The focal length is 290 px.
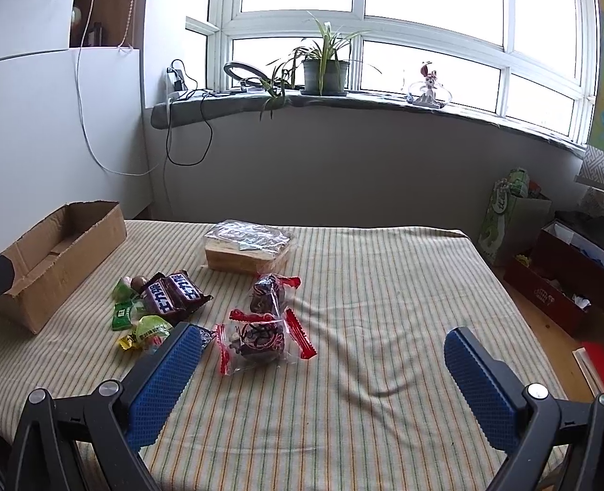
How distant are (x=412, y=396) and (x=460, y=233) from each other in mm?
334

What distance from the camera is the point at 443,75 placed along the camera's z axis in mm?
1255

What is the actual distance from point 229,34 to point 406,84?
3.172 ft

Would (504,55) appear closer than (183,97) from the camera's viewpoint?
No

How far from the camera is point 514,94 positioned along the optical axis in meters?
1.225

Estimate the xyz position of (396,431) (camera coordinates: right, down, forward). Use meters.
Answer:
(0.072, 0.149, 0.192)

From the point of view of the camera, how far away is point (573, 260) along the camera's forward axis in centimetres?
54.1

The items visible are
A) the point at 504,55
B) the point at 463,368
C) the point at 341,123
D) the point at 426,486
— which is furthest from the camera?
the point at 504,55

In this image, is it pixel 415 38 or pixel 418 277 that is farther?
pixel 415 38

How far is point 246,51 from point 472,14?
128.5 cm

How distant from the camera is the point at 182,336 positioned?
0.315 ft

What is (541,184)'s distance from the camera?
0.752 metres

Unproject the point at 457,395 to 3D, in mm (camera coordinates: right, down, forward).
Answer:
(138, 136, 214)

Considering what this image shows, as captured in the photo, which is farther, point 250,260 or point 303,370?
point 250,260

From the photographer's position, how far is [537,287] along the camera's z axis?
24.44 inches

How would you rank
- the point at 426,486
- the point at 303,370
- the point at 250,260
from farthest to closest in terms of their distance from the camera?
the point at 250,260 → the point at 303,370 → the point at 426,486

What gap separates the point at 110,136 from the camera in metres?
0.638

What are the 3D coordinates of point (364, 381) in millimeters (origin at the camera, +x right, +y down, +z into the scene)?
(54, 120, 236)

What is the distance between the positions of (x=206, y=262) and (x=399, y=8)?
1575 millimetres

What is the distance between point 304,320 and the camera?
307mm

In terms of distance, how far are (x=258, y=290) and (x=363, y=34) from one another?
1463 mm

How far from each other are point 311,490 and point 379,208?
0.788 metres

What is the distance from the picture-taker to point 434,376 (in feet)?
0.770
